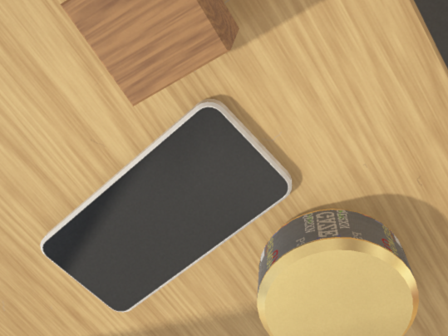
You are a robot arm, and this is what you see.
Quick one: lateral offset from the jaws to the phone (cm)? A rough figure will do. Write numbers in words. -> Left by four centimetres.
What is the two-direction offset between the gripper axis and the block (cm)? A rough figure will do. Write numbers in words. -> Left by three centimetres; up by two centimetres.
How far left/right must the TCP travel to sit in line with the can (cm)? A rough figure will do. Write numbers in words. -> Right by five centimetres.
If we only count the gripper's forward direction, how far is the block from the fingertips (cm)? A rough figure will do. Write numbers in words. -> Twelve centimetres.
